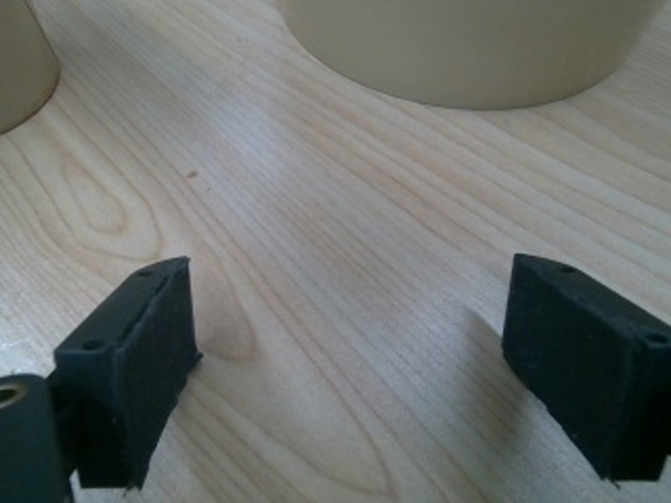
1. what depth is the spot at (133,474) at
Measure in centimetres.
6.1 cm.
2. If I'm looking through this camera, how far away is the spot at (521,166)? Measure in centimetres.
13.4 cm.
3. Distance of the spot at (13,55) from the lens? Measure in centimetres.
12.3 cm.
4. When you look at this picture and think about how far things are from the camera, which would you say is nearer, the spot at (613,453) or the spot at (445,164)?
The spot at (613,453).
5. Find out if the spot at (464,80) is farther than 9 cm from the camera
Yes.
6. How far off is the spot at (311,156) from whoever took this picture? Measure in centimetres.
13.3 cm.
